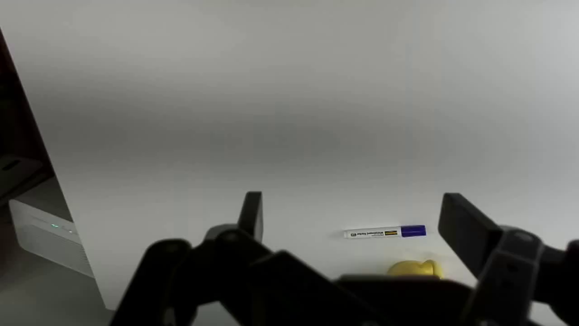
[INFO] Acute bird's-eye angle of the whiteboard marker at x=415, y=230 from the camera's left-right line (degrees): 14
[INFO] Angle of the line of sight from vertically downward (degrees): 30
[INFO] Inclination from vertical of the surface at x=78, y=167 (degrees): 90
